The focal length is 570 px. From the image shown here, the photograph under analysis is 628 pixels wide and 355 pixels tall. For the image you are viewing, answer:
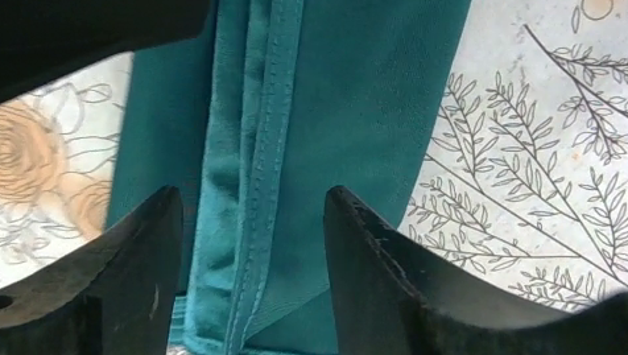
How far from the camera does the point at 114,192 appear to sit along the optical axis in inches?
7.37

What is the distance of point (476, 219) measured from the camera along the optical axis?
0.642 ft

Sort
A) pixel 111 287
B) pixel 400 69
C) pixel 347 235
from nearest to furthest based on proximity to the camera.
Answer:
pixel 111 287
pixel 347 235
pixel 400 69

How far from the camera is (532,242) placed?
7.85 inches

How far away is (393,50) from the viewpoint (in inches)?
6.35

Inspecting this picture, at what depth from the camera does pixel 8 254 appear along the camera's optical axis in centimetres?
20.1

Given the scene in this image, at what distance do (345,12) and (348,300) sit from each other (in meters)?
0.079

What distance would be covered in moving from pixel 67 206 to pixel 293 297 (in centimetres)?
8.4

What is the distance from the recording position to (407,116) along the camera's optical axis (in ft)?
0.563

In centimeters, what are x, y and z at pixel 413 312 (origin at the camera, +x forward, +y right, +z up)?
(7.4, 1.2, -1.6)

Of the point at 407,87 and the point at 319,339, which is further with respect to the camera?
the point at 319,339

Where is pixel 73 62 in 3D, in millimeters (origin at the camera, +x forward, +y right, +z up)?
(110, -49, 23)

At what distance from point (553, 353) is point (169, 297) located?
10.2 cm

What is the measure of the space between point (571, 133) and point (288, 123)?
0.288 feet

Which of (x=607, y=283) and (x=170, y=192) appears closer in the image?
(x=170, y=192)

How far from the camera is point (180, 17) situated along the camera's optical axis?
13.0cm

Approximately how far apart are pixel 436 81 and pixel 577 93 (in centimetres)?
4.4

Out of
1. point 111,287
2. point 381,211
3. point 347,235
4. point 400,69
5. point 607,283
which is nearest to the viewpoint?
point 111,287

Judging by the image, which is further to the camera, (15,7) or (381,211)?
(381,211)

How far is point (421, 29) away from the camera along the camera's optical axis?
160 mm

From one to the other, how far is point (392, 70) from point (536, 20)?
4.4 centimetres

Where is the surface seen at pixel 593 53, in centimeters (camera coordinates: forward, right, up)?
(17.2, 8.1, 3.6)

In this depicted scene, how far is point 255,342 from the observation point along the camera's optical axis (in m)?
0.186
